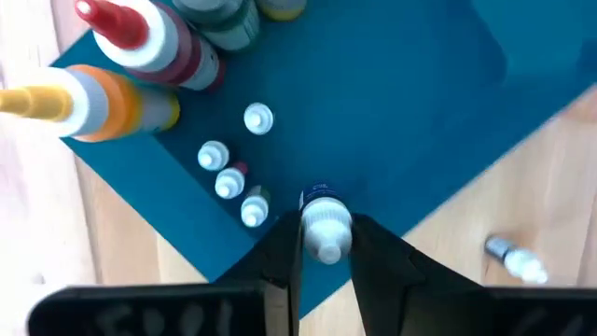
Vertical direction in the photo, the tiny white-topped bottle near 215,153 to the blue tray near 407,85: up.
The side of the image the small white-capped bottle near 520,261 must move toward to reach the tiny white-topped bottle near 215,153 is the left.
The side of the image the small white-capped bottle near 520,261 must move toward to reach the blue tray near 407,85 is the left.
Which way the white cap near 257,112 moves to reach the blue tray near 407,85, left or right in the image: right.
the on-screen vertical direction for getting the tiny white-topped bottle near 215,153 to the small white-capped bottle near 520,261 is down
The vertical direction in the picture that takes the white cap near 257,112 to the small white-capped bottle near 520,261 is down.
